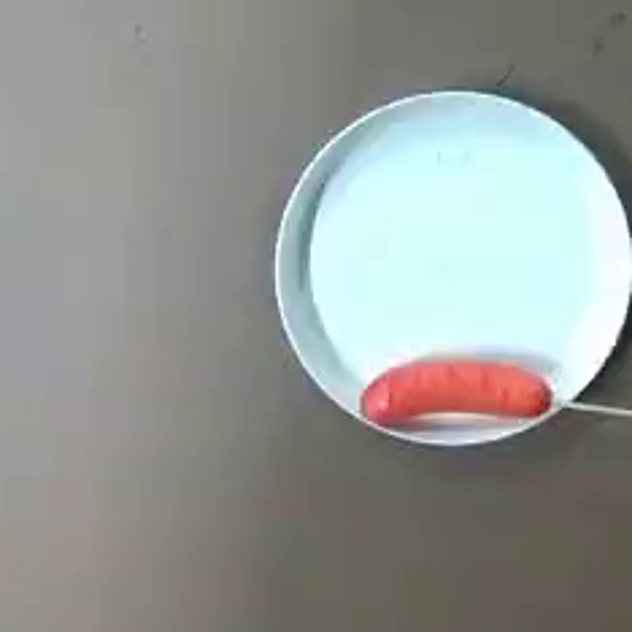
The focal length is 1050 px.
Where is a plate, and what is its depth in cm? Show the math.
Position in the image: (457, 228)
Endpoints: (453, 93), (453, 444)
Size in pixels = 444 - 93 = 351 px
Real size ≈ 18.3 cm
Depth = focal length · real size / size in pixels = 1050 · 18.3 / 351 = 54.7 cm
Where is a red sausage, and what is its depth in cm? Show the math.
Position in the image: (403, 395)
Endpoints: (362, 395), (545, 385)
Size in pixels = √((545 - 362)² + (395 - 385)²) = 183 px
Real size ≈ 9.4 cm
Depth = focal length · real size / size in pixels = 1050 · 9.4 / 183 = 53.9 cm
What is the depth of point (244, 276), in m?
0.564
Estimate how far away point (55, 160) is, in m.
0.560
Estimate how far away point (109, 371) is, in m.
0.578
